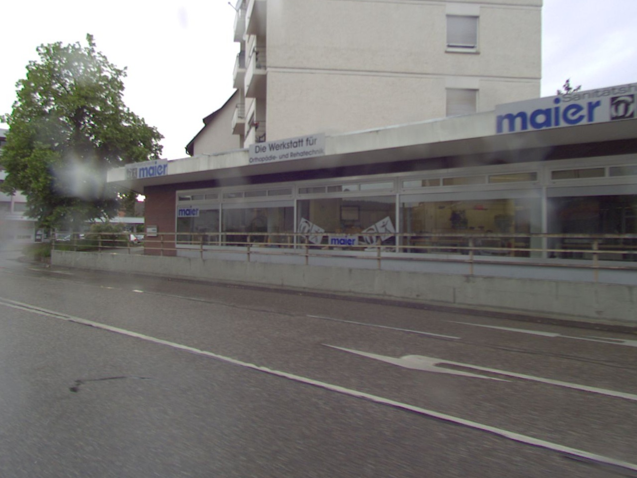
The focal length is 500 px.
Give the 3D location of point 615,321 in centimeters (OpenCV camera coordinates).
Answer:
(531, 142, 938)

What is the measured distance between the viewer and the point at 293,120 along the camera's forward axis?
720 inches

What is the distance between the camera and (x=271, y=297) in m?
14.5

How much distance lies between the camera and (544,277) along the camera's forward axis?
1181 centimetres

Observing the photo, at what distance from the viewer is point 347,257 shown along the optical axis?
1308 centimetres

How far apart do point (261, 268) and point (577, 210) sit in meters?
8.54

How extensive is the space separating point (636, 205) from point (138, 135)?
1085 inches

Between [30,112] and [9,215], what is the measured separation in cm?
3909

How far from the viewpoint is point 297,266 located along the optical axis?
53.8 ft

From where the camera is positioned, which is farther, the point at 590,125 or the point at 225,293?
the point at 225,293

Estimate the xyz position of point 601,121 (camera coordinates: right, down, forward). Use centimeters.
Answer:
(536, -217, 977)

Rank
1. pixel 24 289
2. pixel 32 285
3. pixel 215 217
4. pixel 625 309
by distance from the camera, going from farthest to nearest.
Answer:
pixel 215 217 > pixel 32 285 > pixel 24 289 > pixel 625 309

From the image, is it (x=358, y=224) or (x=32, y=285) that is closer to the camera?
(x=32, y=285)

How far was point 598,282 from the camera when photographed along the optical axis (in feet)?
31.5

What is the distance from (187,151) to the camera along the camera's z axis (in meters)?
32.0

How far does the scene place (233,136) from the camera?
3185cm

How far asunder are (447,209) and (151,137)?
21387mm

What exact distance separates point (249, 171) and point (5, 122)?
22804mm

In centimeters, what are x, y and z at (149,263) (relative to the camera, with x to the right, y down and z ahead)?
(-646, 92, 1873)

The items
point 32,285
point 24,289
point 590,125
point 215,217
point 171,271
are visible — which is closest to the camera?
point 590,125

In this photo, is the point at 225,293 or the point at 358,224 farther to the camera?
the point at 358,224

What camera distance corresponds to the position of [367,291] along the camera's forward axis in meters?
12.7

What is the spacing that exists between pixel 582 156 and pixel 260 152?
864 centimetres
